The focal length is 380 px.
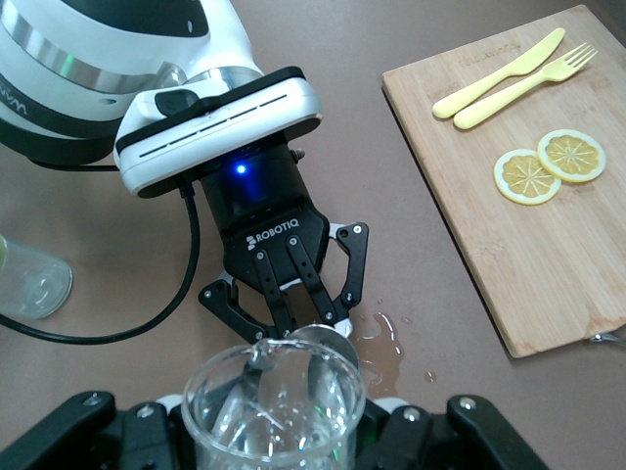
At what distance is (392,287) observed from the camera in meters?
0.357

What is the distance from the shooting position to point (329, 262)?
378 mm

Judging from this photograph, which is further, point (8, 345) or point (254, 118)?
point (8, 345)

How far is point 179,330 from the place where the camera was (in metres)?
0.381

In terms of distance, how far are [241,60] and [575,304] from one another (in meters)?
0.316

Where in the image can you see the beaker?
[275,406]

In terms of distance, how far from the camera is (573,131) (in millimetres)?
359

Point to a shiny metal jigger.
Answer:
(329, 341)

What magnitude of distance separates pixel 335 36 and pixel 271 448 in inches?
19.96

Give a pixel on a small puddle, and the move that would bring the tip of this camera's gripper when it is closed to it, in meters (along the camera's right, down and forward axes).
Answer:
(382,347), offset (0.071, 0.039, 0.174)

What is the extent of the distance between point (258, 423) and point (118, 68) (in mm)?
210

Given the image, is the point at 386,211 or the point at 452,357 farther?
the point at 386,211

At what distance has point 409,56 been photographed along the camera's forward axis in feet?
1.514

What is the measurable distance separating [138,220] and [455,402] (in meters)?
0.423

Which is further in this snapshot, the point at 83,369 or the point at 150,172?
the point at 83,369

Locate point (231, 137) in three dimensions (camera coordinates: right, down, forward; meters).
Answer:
(-0.046, -0.054, 0.207)

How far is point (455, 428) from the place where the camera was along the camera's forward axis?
0.104m

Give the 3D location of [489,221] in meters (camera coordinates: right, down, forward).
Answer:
(0.159, -0.014, 0.345)

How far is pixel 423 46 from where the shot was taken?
0.463 m

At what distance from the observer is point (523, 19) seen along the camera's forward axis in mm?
450
